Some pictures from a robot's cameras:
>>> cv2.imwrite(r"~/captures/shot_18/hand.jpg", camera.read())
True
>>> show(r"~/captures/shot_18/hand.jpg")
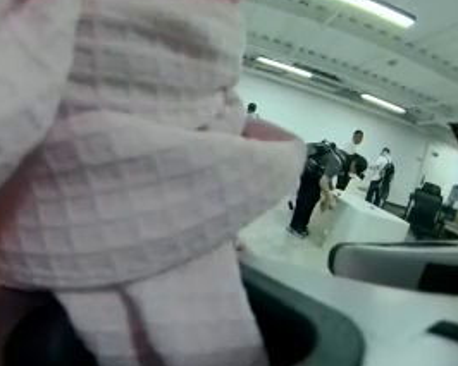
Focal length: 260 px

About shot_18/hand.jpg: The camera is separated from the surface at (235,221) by 76 mm.
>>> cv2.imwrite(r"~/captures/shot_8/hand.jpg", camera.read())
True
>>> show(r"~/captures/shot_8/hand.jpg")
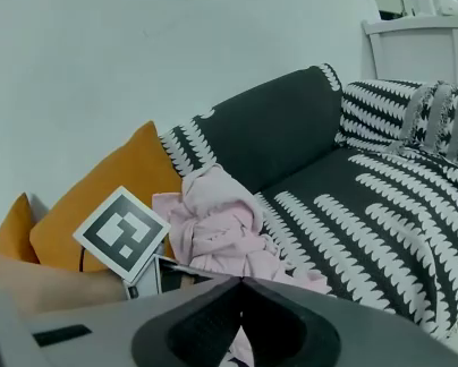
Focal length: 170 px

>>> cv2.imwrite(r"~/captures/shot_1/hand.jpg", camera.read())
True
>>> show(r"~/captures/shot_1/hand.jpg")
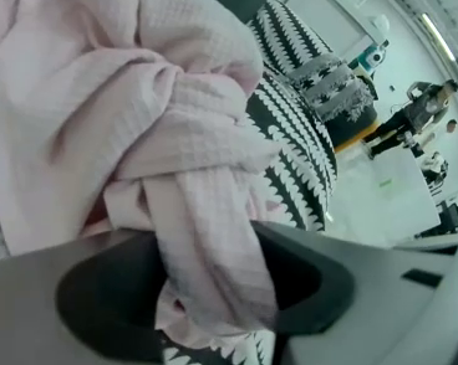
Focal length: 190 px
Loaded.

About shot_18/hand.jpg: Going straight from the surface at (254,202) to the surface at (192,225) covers 21 mm.
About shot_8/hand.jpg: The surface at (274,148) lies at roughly 488 mm from the camera.
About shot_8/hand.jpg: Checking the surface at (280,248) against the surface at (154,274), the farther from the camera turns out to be the surface at (280,248).
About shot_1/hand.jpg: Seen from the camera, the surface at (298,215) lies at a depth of 321 mm.
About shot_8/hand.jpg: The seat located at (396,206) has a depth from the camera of 237 mm.
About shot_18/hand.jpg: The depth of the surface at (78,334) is 62 mm.
